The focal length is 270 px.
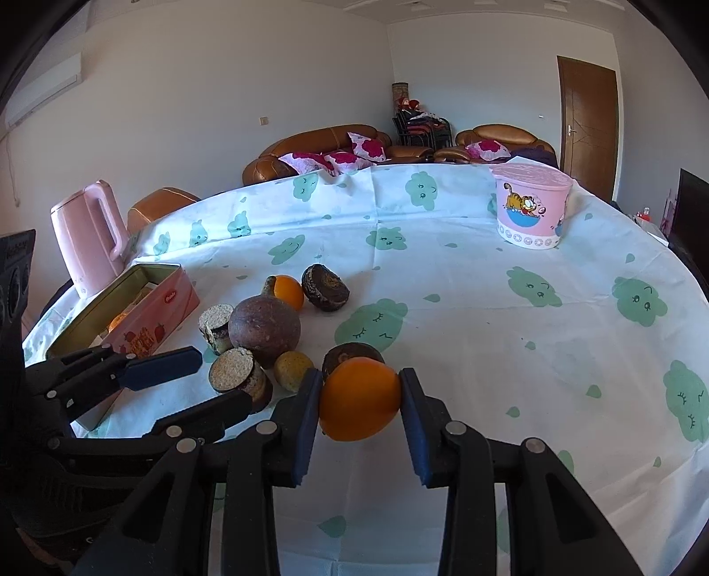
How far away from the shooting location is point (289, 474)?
0.211 ft

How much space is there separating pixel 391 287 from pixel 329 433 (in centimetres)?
15.1

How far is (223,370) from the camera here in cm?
14.8

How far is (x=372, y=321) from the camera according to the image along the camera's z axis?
205 mm

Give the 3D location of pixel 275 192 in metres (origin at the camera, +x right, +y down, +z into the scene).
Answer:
(-0.131, -0.178, 0.392)

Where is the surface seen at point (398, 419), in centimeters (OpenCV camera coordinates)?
(2.2, 6.3, 13.9)

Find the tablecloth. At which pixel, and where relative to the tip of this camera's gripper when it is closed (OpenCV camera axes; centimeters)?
[488, 310], offset (10.1, -3.2, 6.7)

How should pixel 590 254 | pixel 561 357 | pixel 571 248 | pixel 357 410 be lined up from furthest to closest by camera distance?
1. pixel 571 248
2. pixel 590 254
3. pixel 561 357
4. pixel 357 410

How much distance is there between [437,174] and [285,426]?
37.8 centimetres

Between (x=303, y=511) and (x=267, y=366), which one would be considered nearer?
(x=303, y=511)

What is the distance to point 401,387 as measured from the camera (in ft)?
0.353

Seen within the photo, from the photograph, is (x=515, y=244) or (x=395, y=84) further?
(x=395, y=84)

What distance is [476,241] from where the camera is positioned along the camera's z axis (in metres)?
0.287

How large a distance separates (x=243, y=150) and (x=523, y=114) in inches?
138.72

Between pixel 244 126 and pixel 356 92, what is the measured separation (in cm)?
174.8

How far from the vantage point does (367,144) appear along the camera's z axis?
2.679m

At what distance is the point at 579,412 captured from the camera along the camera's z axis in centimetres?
11.5

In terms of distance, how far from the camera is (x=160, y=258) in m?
0.407

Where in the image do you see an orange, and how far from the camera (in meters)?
[359,400], 0.103 meters
